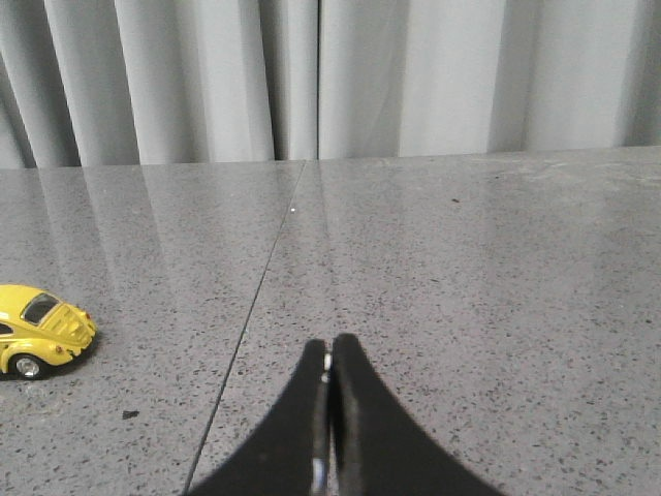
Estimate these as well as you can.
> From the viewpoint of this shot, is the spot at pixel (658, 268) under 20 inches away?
Yes.
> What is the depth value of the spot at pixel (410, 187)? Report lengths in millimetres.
560
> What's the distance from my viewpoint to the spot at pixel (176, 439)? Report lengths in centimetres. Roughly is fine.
23
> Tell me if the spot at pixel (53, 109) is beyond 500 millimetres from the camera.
Yes.
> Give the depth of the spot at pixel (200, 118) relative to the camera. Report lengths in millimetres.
706
